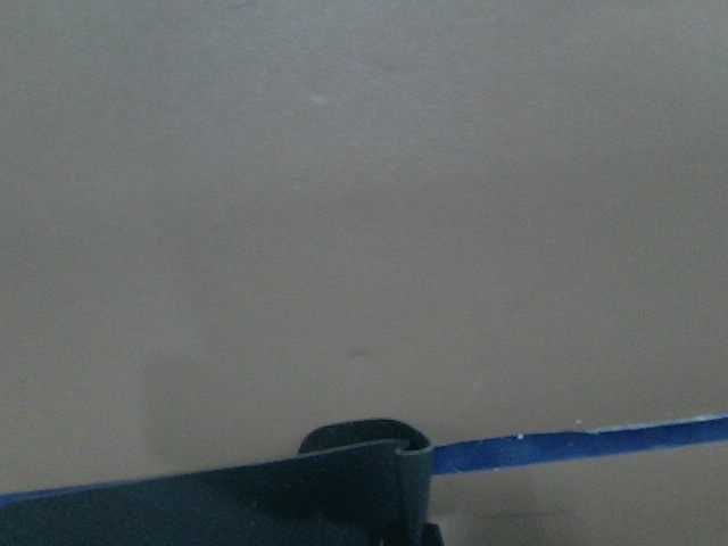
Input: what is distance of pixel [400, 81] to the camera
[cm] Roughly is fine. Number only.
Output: 15
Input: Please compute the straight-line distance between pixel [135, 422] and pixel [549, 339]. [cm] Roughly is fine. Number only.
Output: 13
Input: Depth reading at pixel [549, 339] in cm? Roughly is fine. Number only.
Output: 16
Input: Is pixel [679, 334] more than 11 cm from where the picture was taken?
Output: yes
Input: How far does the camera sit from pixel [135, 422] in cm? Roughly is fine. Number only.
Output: 16
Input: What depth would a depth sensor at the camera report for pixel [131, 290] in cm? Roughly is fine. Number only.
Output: 16
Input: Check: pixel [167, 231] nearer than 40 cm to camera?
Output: yes
